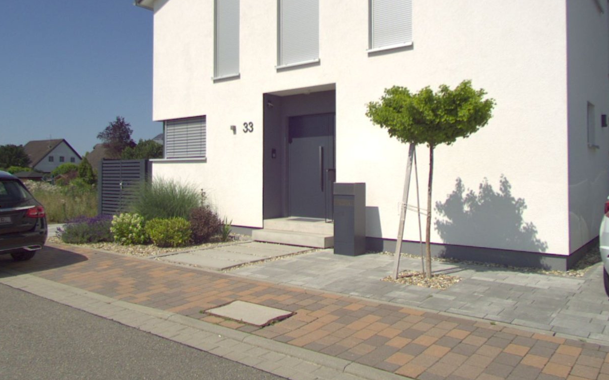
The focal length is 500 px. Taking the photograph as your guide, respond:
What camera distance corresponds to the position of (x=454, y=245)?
786 centimetres

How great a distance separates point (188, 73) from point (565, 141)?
7.83 meters

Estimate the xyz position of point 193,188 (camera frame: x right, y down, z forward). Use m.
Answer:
(-2.50, -0.02, 11.10)

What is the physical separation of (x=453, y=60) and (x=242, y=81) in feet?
14.5

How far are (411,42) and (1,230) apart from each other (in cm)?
676

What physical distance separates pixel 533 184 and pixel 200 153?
22.8 ft

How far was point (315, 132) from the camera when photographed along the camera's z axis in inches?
400

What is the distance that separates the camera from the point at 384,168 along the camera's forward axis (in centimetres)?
850

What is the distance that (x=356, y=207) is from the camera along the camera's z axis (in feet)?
26.7

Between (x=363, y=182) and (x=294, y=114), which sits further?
(x=294, y=114)

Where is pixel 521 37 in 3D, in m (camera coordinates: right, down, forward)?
(3.05, -2.10, 7.20)

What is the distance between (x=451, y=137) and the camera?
6249 millimetres

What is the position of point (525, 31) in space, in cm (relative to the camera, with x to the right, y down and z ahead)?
(309, -217, 718)

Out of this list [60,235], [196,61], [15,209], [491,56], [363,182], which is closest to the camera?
[15,209]

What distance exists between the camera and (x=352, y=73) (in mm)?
8809

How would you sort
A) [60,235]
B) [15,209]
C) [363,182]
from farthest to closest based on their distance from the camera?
1. [60,235]
2. [363,182]
3. [15,209]

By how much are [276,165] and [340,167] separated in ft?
4.56

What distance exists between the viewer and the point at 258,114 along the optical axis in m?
10.1

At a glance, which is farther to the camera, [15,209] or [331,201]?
[331,201]

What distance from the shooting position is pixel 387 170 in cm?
846

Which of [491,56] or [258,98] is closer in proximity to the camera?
[491,56]

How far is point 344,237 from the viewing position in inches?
323

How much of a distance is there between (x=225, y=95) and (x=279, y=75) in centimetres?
147
